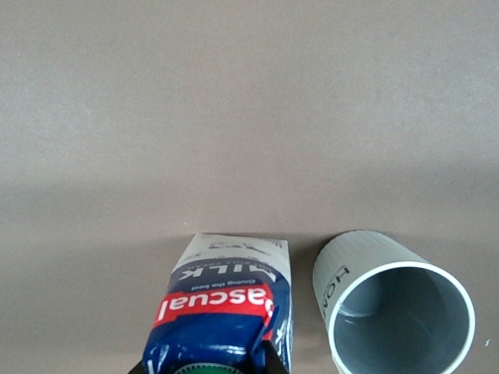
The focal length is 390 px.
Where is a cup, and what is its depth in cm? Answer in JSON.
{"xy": [398, 319], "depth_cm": 28.9}
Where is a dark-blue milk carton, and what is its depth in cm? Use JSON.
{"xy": [227, 304], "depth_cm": 15.3}
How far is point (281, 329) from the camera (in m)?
0.162
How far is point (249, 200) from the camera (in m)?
0.303
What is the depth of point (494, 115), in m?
0.279
